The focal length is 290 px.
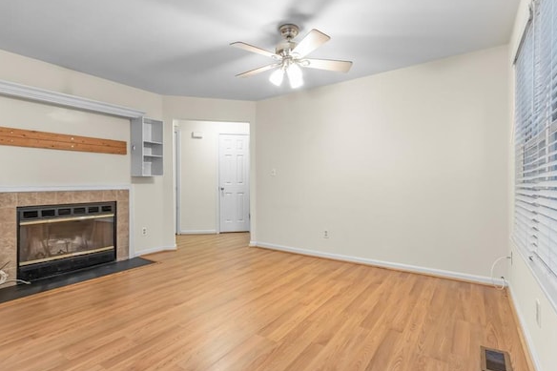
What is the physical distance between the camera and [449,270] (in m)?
3.29

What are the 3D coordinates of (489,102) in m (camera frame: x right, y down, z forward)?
(2.28, -0.90, 3.02)

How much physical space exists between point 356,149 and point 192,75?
244cm

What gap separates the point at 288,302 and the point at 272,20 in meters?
2.56

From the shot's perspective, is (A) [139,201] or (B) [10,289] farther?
(A) [139,201]

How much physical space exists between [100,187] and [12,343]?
2.31 m

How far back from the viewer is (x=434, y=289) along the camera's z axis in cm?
298

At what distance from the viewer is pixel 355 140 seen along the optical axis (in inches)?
158

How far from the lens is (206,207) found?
638cm

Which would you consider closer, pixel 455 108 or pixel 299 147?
pixel 455 108

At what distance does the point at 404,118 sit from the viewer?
141 inches

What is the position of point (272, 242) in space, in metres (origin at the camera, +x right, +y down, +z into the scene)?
(-0.10, 0.99, 4.98)

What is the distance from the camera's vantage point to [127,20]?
253 centimetres

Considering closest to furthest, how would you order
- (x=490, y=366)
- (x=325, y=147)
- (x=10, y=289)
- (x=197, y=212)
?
1. (x=490, y=366)
2. (x=10, y=289)
3. (x=325, y=147)
4. (x=197, y=212)

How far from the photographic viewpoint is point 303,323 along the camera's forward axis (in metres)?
2.32

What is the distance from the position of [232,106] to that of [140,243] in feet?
8.84

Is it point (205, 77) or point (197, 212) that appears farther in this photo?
point (197, 212)

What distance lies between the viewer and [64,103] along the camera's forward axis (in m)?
3.56

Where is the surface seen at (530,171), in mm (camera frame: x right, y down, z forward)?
(1788, -101, 1976)

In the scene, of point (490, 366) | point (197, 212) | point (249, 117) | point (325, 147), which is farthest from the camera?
point (197, 212)

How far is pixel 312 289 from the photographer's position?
3.07m

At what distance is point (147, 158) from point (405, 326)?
4188mm

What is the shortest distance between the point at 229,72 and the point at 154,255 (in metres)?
2.97
